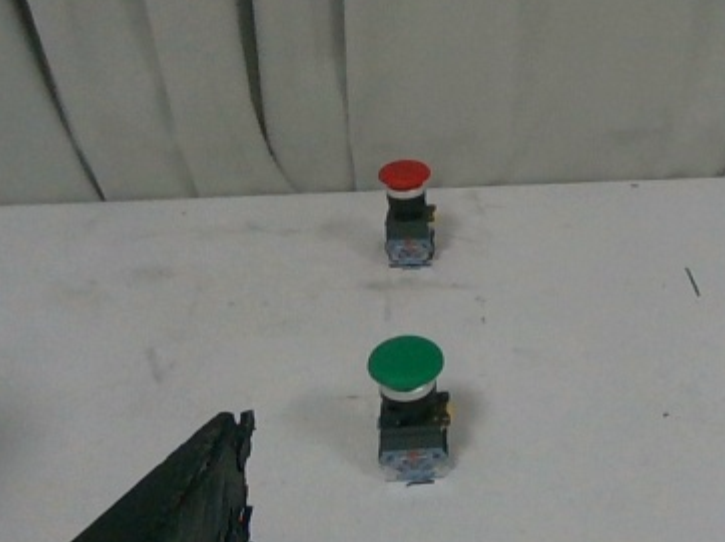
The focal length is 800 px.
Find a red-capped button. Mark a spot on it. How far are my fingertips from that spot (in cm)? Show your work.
Where the fingertips would meet: at (539, 416), depth ≈ 10.0 cm
Red-capped button: at (401, 177), depth ≈ 58.1 cm
Ahead = object depth - fingertip depth = 58.1 - 10.0 = 48.1 cm
Right of the fingertips ≈ -6.2 cm
Down from the fingertips ≈ -6.6 cm
Total distance = √(ahead² + right² + down²) = √(48.1² + (-6.2)² + (-6.6)²) = 48.9 cm
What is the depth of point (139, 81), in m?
0.641
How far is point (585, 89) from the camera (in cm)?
65.5
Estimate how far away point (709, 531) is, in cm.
39.6
